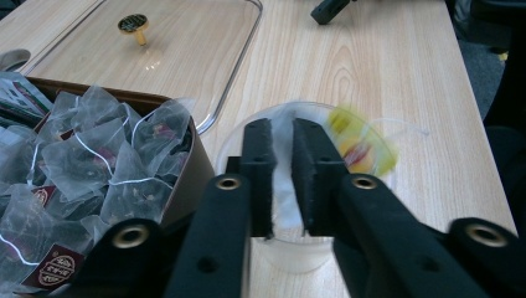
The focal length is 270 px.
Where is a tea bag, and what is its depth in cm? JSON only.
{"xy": [81, 158], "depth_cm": 15.6}
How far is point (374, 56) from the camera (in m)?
0.286
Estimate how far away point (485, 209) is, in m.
0.190
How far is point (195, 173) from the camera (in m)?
0.167
